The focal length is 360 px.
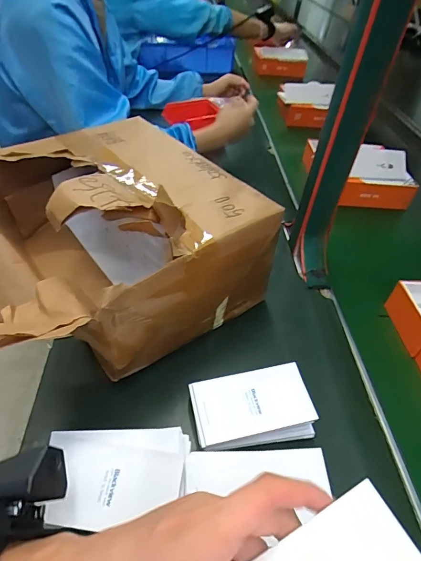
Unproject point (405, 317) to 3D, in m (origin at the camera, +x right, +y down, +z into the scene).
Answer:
(0.271, 0.052, 0.505)

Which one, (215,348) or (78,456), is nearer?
(78,456)

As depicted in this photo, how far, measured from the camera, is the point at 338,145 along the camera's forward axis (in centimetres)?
48.3

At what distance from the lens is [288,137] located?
1.038 metres

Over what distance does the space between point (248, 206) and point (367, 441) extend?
298 millimetres

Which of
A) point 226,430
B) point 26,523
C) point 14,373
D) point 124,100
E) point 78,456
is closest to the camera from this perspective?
point 26,523

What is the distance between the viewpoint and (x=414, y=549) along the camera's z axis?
175 mm

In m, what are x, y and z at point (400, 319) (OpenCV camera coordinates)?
(0.269, 0.056, 0.513)

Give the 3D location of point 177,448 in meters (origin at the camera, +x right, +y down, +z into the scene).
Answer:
(-0.030, 0.155, 0.335)

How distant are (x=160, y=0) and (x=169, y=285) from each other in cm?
116.1

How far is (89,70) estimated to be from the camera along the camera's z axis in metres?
0.657

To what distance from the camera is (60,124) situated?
2.389ft

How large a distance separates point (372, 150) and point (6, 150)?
649mm

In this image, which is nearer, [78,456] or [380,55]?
[78,456]

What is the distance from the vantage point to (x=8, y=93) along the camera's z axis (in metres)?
0.723

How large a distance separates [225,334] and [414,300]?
27.6 centimetres

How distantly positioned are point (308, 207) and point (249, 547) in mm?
449

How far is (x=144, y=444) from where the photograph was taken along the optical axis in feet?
1.100

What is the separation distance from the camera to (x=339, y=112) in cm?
45.2

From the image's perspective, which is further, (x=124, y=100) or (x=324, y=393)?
(x=124, y=100)

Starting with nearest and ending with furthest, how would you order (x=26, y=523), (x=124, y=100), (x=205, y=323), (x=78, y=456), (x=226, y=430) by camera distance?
(x=26, y=523)
(x=78, y=456)
(x=226, y=430)
(x=205, y=323)
(x=124, y=100)

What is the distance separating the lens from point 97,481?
1.032 feet

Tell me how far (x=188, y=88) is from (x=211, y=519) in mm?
1092
